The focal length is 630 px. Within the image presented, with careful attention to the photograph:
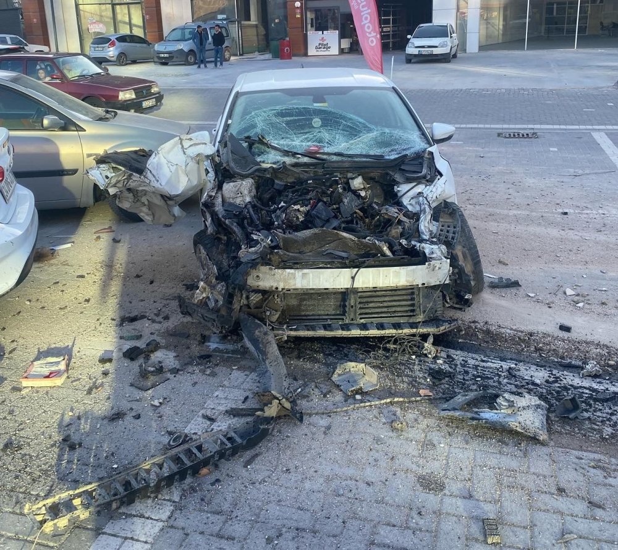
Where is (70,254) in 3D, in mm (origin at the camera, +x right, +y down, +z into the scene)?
(-2576, -223, 6754)

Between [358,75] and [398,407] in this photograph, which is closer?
[398,407]

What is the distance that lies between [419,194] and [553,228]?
289cm

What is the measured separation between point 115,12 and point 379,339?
32.9 metres

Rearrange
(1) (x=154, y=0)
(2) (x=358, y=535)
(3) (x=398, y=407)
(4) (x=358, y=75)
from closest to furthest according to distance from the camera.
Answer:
(2) (x=358, y=535)
(3) (x=398, y=407)
(4) (x=358, y=75)
(1) (x=154, y=0)

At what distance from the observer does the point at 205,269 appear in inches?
186

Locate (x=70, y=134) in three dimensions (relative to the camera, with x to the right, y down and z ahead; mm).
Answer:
(-2802, -1650, 7348)

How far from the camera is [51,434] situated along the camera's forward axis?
3.78m

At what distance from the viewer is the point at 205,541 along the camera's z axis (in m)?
3.00

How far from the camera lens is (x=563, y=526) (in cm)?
304

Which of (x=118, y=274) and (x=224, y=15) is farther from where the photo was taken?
(x=224, y=15)

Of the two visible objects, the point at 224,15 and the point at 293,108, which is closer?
the point at 293,108

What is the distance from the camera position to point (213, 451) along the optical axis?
3.45 m

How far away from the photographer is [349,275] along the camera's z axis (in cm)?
426

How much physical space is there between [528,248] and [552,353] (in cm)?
219

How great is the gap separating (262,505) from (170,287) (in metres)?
3.01

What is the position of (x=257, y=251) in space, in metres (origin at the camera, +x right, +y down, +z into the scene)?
(-0.35, -0.16, 4.21)

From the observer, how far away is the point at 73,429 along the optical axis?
3.82m

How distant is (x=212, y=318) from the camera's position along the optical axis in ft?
15.2

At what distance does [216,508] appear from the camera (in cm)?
320

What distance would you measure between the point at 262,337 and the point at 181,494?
4.10 feet

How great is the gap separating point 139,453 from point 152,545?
69cm

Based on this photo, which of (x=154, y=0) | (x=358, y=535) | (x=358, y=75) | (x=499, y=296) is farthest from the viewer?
(x=154, y=0)
